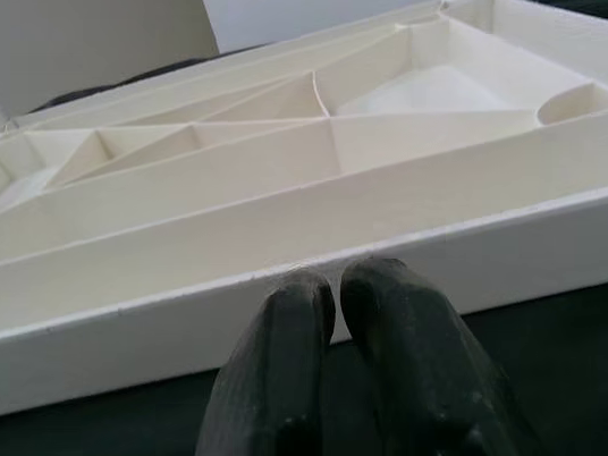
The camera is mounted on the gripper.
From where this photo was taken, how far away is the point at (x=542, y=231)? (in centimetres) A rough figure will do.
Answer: Roughly 12 cm from the viewpoint.
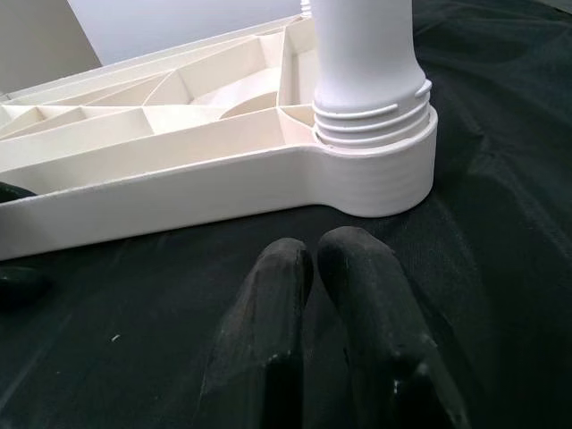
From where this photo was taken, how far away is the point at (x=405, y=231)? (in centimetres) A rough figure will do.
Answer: Roughly 15 cm from the viewpoint.
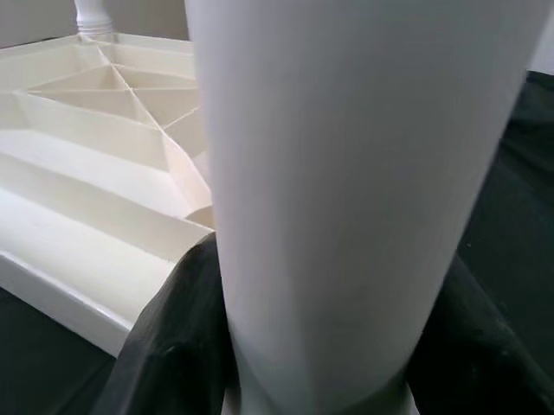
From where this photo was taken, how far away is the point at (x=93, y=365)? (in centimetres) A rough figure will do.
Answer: Roughly 13 cm from the viewpoint.
